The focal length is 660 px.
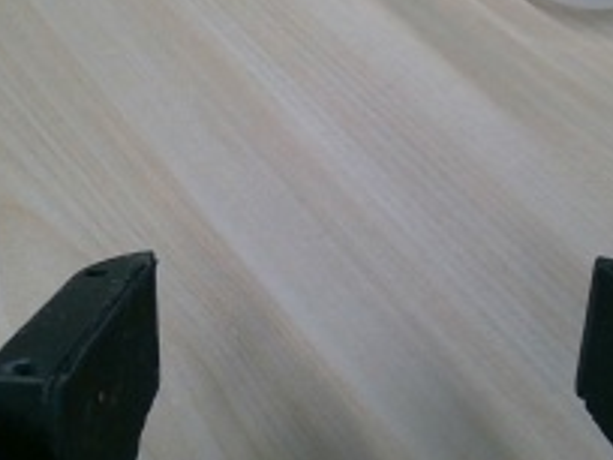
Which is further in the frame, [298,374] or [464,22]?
[464,22]

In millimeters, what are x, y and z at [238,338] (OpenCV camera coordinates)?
(-14, 23, 139)

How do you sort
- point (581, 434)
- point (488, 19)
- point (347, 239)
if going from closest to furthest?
point (581, 434), point (347, 239), point (488, 19)

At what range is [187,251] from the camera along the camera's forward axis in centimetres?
14.9

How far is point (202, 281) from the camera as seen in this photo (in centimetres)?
14.5

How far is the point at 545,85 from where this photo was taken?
16.2 centimetres

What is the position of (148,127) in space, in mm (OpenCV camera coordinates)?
(-40, -26, 165)

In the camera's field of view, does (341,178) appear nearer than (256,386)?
No

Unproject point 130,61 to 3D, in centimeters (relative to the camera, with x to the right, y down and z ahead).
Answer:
(-4.7, -4.5, 17.5)

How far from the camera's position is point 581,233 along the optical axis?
14.4 cm

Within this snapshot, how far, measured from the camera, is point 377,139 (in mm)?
158

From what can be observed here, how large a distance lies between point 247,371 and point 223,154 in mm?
54

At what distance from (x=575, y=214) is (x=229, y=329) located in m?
0.081

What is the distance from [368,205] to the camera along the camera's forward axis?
151 millimetres

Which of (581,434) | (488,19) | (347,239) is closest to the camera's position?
(581,434)

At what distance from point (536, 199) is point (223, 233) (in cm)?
7.1

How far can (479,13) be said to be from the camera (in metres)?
0.173

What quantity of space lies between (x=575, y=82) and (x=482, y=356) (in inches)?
2.93

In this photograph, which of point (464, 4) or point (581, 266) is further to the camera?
point (464, 4)

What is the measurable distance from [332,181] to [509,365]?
0.057m

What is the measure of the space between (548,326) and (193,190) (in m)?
0.085

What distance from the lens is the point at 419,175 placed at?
0.153m

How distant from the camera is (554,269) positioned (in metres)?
0.141
